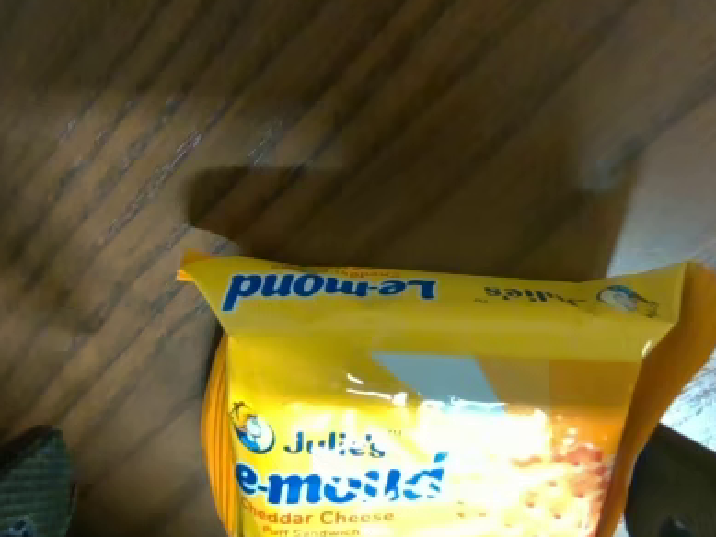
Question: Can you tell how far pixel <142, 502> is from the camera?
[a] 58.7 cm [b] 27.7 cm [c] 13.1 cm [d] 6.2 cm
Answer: c

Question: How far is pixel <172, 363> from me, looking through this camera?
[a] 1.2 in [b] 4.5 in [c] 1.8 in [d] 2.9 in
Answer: b

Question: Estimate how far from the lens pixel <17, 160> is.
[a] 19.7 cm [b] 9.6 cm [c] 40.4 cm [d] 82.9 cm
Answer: b

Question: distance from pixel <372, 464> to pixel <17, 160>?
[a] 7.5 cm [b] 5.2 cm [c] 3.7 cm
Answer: a

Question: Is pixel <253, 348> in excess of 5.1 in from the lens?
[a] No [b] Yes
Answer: a

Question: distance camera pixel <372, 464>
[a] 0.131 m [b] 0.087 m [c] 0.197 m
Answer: b

